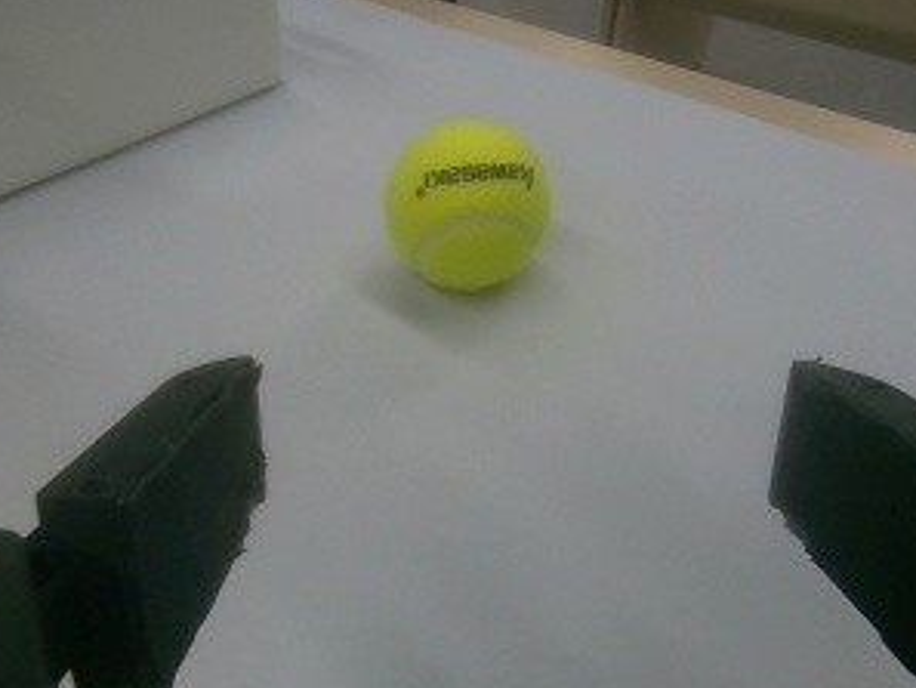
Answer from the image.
Q: If I flick the long white tray near x=20, y=87 sideways toward whichever left-or-right border of the image is farthest, does it go right or left?
A: right
Q: If the image is split into two equal columns numbered 0 and 1 from the right, which holds the long white tray near x=20, y=87, column 0 or column 1?
A: column 1
